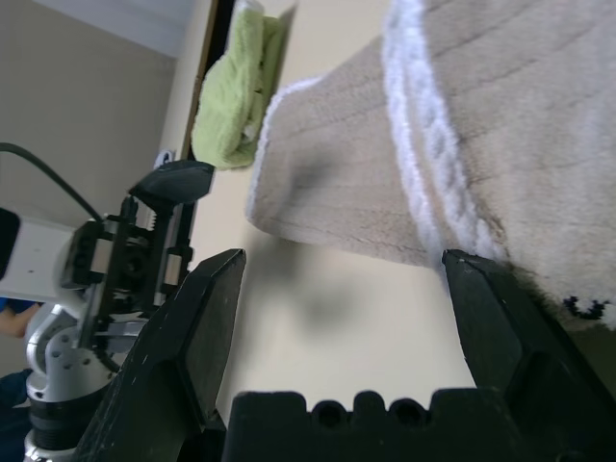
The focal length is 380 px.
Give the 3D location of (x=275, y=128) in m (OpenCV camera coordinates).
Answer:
(-0.021, -0.083, 0.308)

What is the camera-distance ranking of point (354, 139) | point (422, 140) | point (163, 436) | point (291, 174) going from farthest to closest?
point (291, 174) → point (354, 139) → point (422, 140) → point (163, 436)

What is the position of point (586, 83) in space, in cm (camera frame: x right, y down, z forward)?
(7.4, -3.8, 9.7)

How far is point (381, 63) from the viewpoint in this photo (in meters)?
0.186

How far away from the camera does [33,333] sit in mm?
292

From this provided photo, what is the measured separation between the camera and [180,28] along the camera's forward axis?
170.5cm

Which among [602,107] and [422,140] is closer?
[602,107]

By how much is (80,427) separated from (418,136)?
341mm

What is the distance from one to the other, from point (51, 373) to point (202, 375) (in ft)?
0.925

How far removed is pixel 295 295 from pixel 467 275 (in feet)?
0.526

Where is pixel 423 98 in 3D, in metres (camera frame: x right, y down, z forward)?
(0.048, -0.052, 0.148)

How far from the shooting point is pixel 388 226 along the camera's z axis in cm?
16.9

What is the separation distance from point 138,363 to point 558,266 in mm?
101

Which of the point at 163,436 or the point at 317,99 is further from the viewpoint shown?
the point at 317,99

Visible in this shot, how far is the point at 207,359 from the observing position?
3.43 inches

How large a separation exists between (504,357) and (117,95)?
1.880 meters

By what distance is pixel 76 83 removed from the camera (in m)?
1.563

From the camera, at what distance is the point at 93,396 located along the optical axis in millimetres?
312

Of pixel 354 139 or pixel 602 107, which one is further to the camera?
pixel 354 139

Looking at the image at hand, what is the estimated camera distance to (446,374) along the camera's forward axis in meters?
0.131

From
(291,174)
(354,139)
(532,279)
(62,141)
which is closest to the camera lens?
(532,279)

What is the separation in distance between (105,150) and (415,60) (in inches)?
67.93

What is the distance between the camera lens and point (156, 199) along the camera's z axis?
0.231 meters
